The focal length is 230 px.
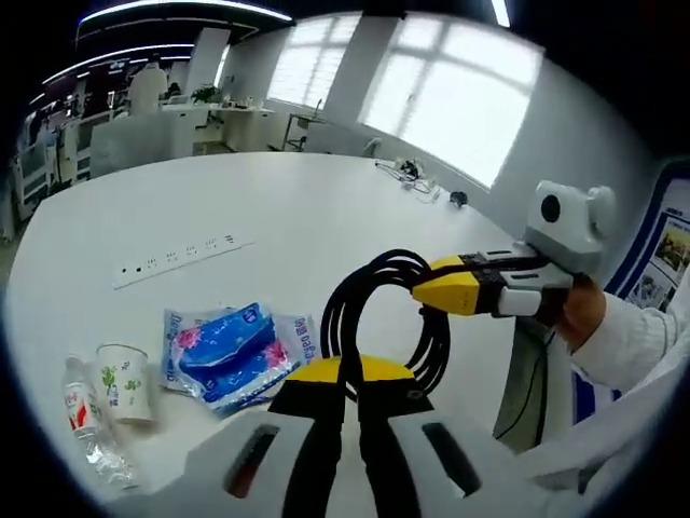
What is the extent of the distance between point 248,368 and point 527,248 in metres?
0.33

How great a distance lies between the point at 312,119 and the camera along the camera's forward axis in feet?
8.54

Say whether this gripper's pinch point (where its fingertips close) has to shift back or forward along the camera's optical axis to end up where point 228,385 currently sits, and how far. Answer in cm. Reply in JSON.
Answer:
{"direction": "forward", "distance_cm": 7.5}

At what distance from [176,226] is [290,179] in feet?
1.48

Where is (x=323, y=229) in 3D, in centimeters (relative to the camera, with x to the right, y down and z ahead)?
(-6.7, -6.8, 55.7)

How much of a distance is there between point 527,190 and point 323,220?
1962 millimetres

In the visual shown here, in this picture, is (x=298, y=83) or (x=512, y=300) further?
(x=298, y=83)

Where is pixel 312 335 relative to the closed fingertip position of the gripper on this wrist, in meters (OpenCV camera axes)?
(-0.051, 0.056, 0.170)

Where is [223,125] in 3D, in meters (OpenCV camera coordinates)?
(-2.311, -2.371, 3.141)

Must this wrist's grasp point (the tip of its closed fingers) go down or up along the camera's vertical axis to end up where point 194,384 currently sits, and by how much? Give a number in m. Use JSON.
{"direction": "down", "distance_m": 0.085}

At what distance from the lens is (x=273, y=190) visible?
637 mm

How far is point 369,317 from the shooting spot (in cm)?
38.1

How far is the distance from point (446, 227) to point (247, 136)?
3.02m

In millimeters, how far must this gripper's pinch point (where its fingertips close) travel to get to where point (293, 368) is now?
164

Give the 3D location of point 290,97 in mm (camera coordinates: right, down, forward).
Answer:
(-1027, -2689, 3065)

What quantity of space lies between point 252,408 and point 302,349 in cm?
10.5

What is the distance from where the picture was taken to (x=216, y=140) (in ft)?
11.28

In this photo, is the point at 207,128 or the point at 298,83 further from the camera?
the point at 207,128

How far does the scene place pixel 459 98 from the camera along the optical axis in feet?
5.49

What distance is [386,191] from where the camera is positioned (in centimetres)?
99.8

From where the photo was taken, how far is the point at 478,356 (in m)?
0.38

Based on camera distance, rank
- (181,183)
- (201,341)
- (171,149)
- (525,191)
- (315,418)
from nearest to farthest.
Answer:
(315,418), (201,341), (181,183), (525,191), (171,149)

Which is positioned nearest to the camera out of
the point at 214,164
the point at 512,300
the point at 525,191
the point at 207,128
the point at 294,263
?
the point at 512,300

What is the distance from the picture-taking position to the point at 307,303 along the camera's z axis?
0.36 metres

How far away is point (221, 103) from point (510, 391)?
4582mm

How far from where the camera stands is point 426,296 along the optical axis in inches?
5.99

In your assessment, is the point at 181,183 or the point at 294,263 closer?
the point at 294,263
